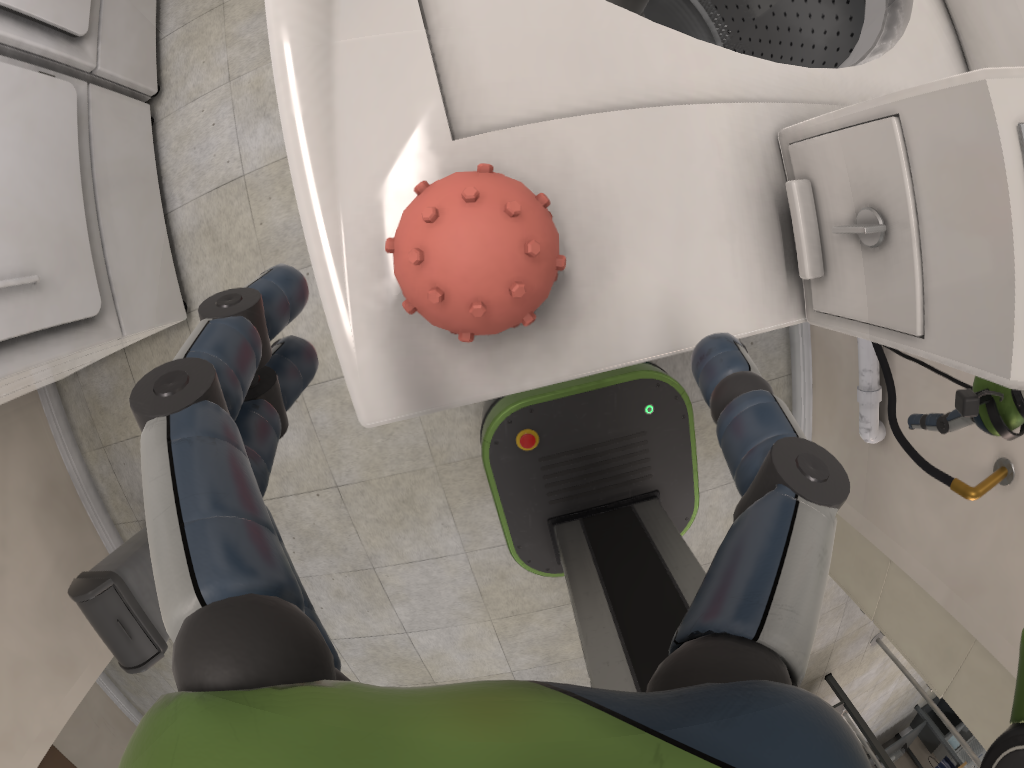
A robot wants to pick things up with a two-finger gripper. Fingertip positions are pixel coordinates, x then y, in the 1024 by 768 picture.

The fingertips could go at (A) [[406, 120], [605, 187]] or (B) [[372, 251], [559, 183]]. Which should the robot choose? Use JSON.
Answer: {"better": "B", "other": "slips"}

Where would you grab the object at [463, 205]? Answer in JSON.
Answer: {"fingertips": [[417, 344], [538, 162]]}

